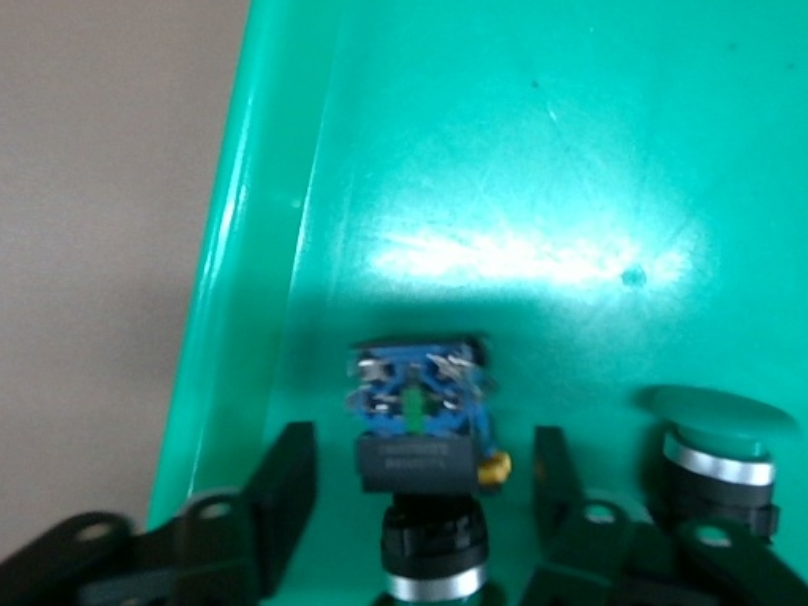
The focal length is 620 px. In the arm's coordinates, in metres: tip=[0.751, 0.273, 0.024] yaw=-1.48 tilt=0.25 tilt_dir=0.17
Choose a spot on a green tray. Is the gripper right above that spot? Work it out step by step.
Green tray: at (480, 89)
Where the gripper would land: (427, 457)
Gap right in the image ≈ 0.016 m
Gap up in the image ≈ 0.110 m
Image right, in the arm's axes = (cos(yaw), sin(yaw)) = (cos(-1.48), sin(-1.48)) = (0.091, -0.996)
Image up, in the arm's axes = (-sin(yaw), cos(yaw)) = (0.996, 0.091)
Move = gap right × image right + gap up × image up = 0.016 × (0.091, -0.996) + 0.110 × (0.996, 0.091) = (0.111, -0.006) m
Goal = tip + move = (0.751, 0.273) + (0.111, -0.006) = (0.862, 0.267) m
Distance to move = √(0.111² + (-0.006)²) = 0.111 m
Lined up (within 0.02 m)? 0.111 ≥ 0.02, so no
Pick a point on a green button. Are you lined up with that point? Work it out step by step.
Green button: at (419, 406)
Where the gripper would land: (427, 457)
Gap right in the image ≈ -0.002 m
Gap up in the image ≈ 0.015 m
Image right, in the arm's axes = (cos(yaw), sin(yaw)) = (cos(-1.48), sin(-1.48)) = (0.091, -0.996)
Image up, in the arm's axes = (-sin(yaw), cos(yaw)) = (0.996, 0.091)
Move = gap right × image right + gap up × image up = -0.002 × (0.091, -0.996) + 0.015 × (0.996, 0.091) = (0.015, 0.003) m
Goal = tip + move = (0.751, 0.273) + (0.015, 0.003) = (0.766, 0.276) m
Distance to move = √(0.015² + 0.003²) = 0.015 m
Lined up (within 0.02 m)? 0.015 < 0.02, so yes
